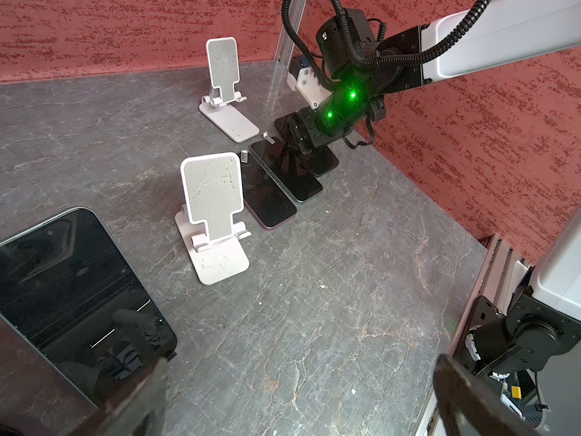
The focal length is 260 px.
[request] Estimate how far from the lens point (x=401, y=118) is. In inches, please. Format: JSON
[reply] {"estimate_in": 25.5}
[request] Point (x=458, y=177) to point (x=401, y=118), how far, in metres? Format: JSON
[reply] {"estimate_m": 0.190}
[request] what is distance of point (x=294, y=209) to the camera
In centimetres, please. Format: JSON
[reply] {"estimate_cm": 44.2}
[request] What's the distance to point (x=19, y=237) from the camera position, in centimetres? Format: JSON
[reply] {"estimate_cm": 17.1}
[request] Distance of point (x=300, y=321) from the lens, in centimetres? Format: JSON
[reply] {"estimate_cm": 34.2}
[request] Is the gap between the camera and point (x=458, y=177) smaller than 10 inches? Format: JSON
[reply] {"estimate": false}
